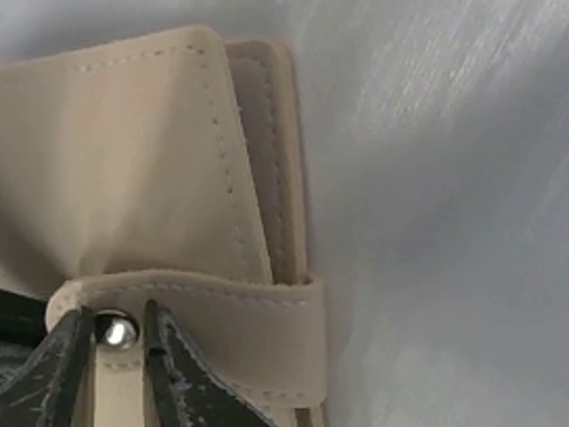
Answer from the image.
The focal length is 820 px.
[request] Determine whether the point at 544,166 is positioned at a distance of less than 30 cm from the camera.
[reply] yes
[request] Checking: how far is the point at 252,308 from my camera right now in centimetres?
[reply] 14.4 cm, roughly.
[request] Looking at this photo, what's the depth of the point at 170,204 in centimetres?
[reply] Close to 14.4 cm.
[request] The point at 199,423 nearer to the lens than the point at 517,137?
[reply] yes
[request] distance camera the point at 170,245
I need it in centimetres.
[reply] Around 14.7 cm.
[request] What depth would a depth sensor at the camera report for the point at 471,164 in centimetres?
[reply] Its depth is about 13.0 cm.
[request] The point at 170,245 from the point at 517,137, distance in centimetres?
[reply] ~6.0 cm
